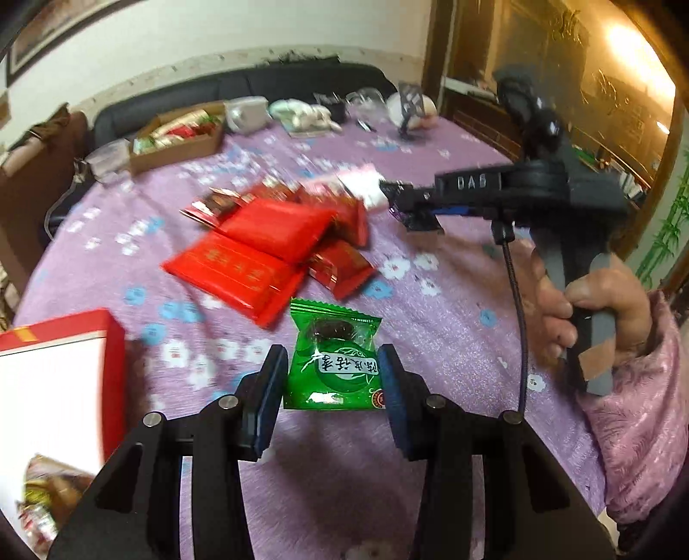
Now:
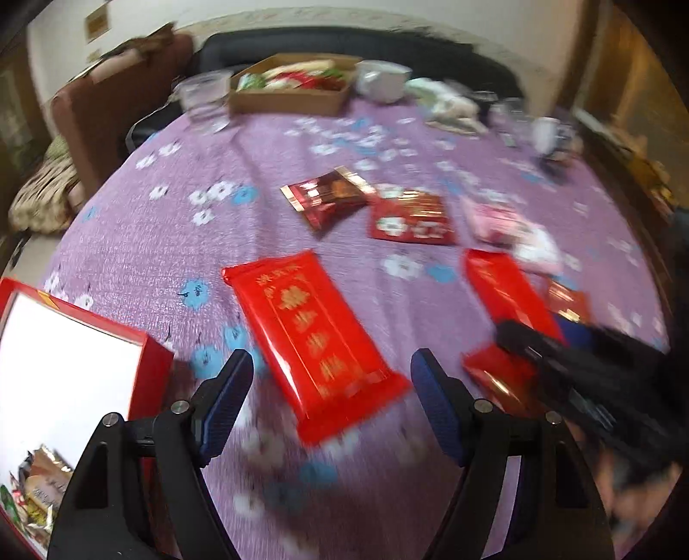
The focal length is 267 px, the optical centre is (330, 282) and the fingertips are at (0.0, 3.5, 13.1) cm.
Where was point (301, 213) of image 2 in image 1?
[197, 222]
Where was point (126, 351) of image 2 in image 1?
[93, 346]
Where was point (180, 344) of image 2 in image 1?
[133, 330]
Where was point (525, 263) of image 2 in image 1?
[370, 207]
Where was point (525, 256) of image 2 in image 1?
[370, 202]
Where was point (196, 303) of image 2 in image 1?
[138, 301]
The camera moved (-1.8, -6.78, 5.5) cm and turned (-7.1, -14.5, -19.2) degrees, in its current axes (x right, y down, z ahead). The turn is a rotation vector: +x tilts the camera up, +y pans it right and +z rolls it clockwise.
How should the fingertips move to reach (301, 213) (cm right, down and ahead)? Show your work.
In image 1: (197, 222)
Lens distortion: too large to triangulate
Estimated depth ≈ 19.1 cm
Right of the camera ≈ -2.2 cm
Down from the camera ≈ -5.1 cm
From the fingertips = (right, down, depth) − fingertips = (-2.2, -5.1, 19.1) − (0.0, 3.5, 13.1) = (-2.2, -8.6, 6.0) cm
Would closing now pinch that exact spot? no
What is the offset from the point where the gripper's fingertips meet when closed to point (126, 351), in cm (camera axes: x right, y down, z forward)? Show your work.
In image 1: (93, 346)
Lens distortion: too large to triangulate
Estimated depth ≈ 12.1 cm
Right of the camera ≈ -12.2 cm
Down from the camera ≈ 4.1 cm
From the fingertips = (right, down, depth) − fingertips = (-12.2, 4.1, 12.1) − (0.0, 3.5, 13.1) = (-12.2, 0.6, -1.0) cm
Would closing now pinch that exact spot? no
